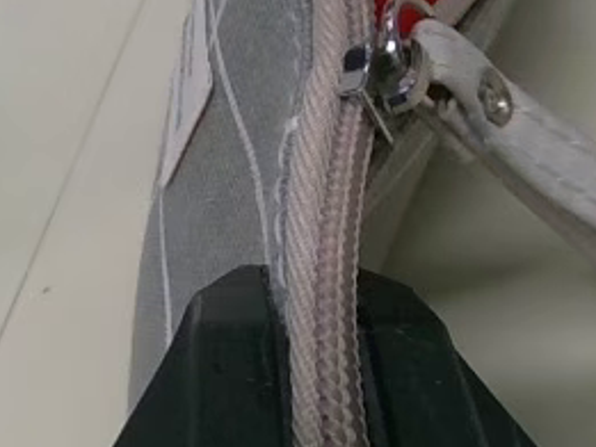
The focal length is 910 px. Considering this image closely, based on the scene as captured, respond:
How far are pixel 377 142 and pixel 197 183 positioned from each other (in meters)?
0.052

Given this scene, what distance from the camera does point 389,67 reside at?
0.281ft

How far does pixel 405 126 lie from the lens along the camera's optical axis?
0.297 feet

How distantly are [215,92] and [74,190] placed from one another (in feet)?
0.612

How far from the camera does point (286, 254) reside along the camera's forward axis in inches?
3.08

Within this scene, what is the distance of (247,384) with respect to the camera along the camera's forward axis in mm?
69

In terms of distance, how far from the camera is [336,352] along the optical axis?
0.071 m

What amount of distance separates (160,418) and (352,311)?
0.017 meters

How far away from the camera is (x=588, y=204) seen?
0.096 meters

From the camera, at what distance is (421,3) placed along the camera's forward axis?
94 mm

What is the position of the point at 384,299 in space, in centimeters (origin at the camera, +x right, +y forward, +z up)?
(0.7, 8.1, -0.7)

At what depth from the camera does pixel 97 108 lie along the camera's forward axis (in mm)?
327

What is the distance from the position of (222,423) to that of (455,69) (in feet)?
0.127

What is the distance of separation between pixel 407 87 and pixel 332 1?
1.5cm

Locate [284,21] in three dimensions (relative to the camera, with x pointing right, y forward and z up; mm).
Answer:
(-2, 102, 23)

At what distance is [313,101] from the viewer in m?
0.087

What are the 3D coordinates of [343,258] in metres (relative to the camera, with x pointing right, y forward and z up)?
(0.004, 0.077, -0.003)

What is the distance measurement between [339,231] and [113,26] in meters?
0.299
